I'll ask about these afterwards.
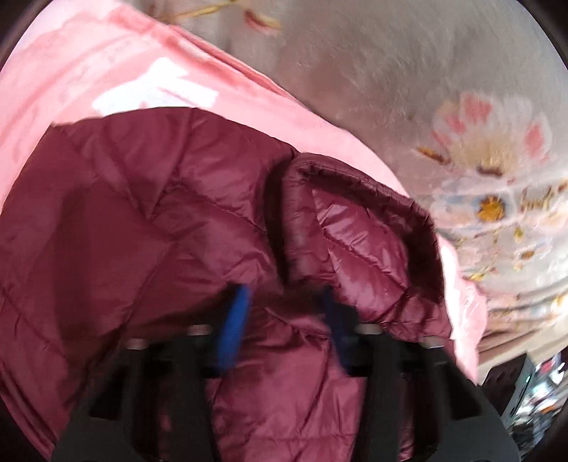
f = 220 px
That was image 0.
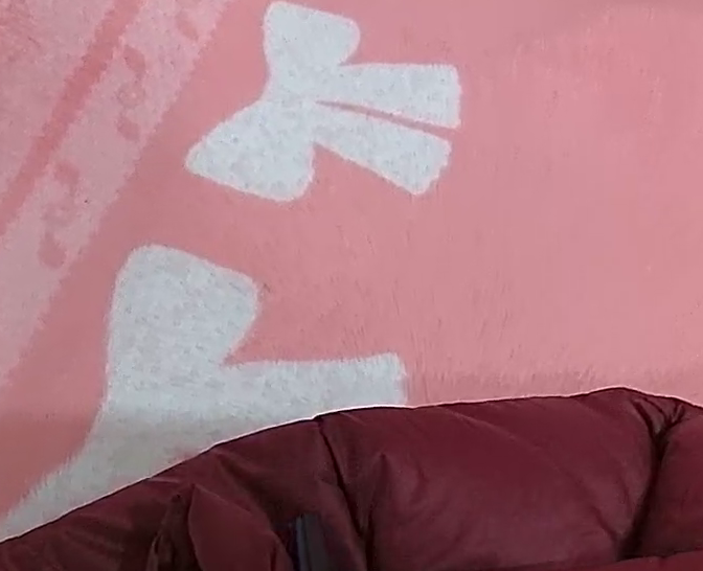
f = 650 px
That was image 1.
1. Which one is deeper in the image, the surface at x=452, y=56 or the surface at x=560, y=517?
The surface at x=452, y=56 is further.
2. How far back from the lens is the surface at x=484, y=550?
Around 0.116 meters.
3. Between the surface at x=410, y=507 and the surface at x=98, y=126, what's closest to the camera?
The surface at x=410, y=507, I think.
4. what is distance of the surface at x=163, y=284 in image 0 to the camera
I'd estimate 0.093 meters.
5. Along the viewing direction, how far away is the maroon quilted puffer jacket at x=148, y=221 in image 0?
I'd say 0.102 meters.
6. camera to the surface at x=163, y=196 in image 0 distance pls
The camera is 0.109 meters from the surface at x=163, y=196 in image 0.
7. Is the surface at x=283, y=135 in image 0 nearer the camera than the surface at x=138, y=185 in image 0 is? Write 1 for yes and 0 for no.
0
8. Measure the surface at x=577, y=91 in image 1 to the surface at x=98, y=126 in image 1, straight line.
I'd say 0.201 meters.
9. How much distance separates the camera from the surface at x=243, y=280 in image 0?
The surface at x=243, y=280 in image 0 sits about 0.120 meters away.
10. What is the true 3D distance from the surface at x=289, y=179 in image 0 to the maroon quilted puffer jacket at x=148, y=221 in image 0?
I'd say 0.084 meters.
